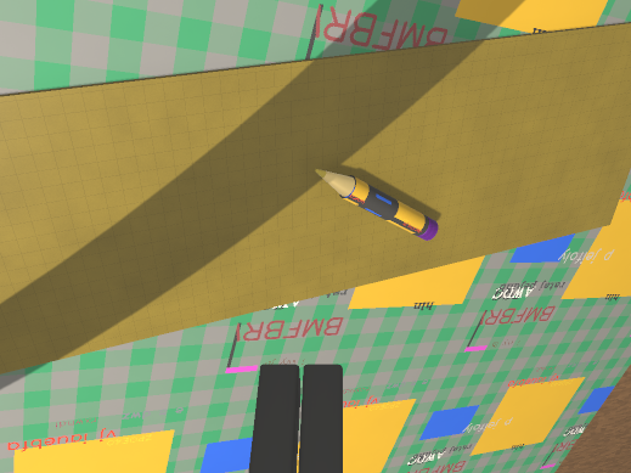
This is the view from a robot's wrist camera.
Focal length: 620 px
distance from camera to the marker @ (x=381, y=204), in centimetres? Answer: approx. 46.4 centimetres
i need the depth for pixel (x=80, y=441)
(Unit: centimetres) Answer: approx. 52.9 centimetres
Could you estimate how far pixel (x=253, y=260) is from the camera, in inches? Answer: approx. 18.7 inches
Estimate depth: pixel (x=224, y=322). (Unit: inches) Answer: approx. 20.0 inches
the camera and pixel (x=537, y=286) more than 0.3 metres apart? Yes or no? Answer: yes
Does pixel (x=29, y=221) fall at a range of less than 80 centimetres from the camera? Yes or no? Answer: yes
